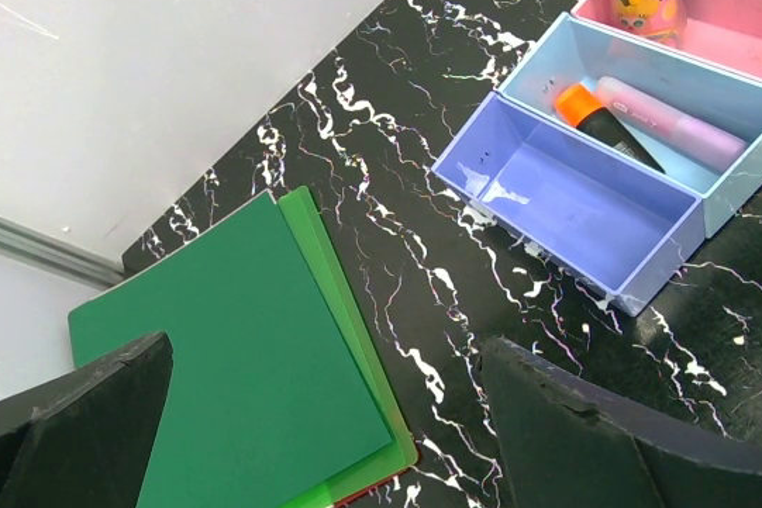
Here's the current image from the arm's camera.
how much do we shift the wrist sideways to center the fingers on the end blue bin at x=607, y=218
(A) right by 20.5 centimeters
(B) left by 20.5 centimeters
A
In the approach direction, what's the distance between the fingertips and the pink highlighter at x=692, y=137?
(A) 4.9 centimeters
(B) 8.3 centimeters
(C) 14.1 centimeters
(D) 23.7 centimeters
D
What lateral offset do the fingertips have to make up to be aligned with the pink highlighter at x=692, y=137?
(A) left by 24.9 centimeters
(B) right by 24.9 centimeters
B
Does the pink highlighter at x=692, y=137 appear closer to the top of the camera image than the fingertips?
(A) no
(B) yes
B
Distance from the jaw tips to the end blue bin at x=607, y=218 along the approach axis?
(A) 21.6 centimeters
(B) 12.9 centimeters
A
